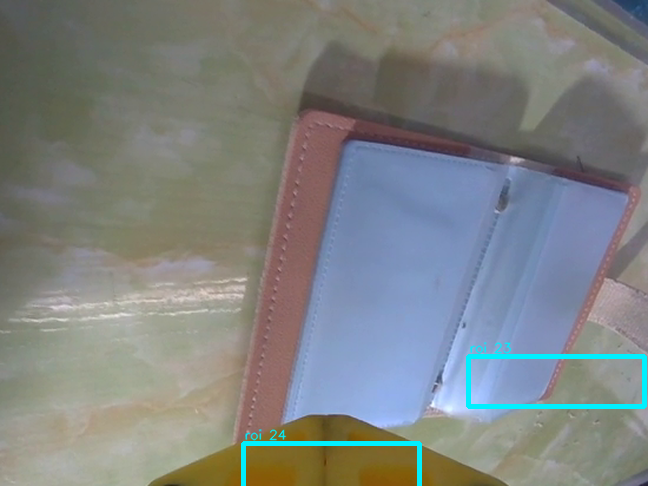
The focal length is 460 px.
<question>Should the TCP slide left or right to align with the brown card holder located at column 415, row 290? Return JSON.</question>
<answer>{"answer": "right"}</answer>
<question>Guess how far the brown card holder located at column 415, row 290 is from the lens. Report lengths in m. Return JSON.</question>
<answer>{"answer_m": 0.143}</answer>
